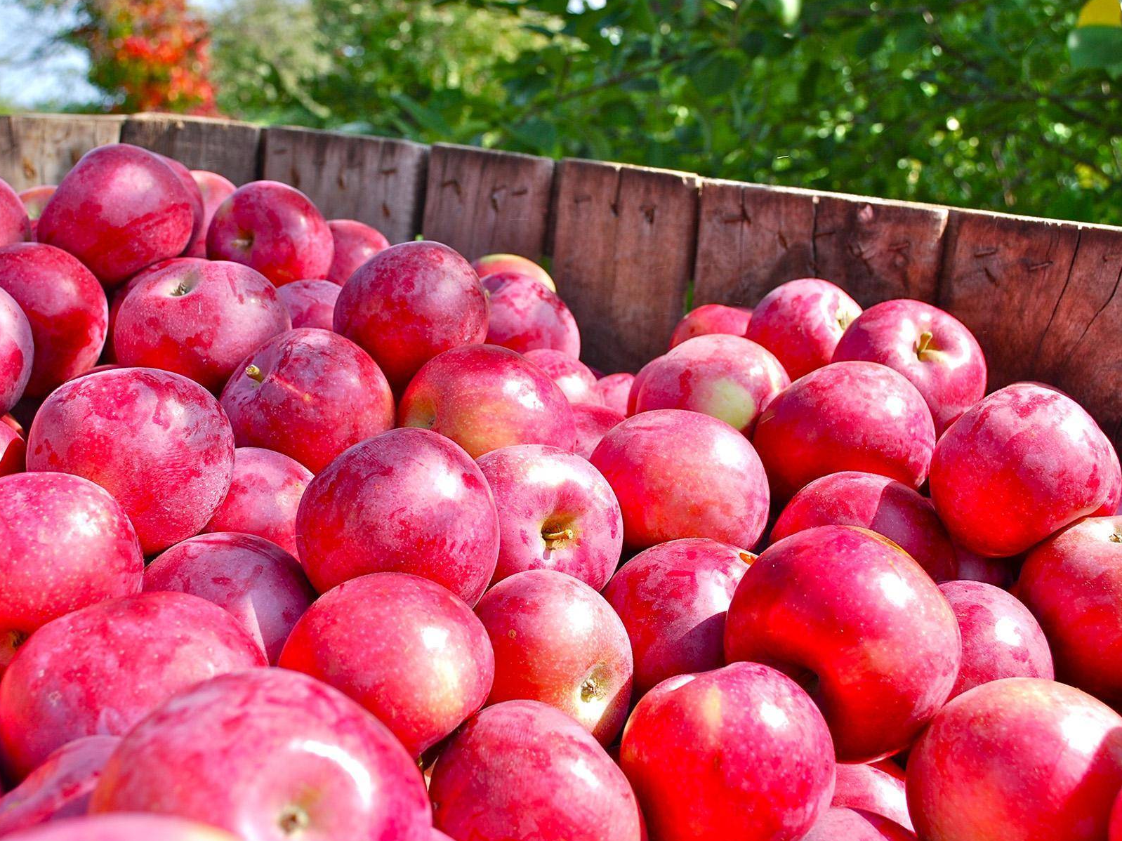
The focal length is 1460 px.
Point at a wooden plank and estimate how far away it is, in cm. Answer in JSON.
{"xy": [624, 257], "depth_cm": 82.4}
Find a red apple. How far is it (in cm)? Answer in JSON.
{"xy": [110, 672], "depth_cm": 42.1}
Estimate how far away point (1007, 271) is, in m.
0.683
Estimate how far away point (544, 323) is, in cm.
72.9
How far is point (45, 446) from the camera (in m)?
0.522
